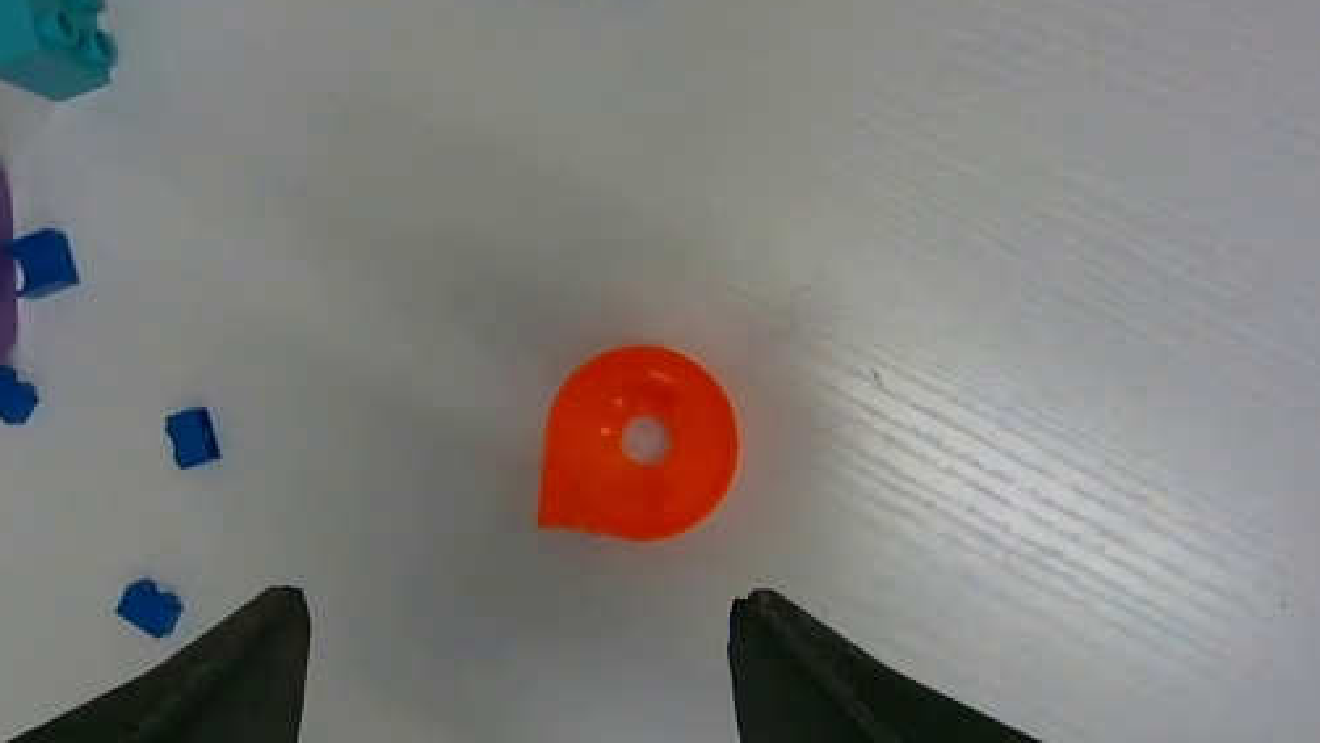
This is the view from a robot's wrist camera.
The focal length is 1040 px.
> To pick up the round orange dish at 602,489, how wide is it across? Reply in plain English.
The span of the round orange dish at 602,489 from edge to edge is 4.7 centimetres.
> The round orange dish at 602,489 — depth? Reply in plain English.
The distance between the lens and the round orange dish at 602,489 is 25.9 centimetres.
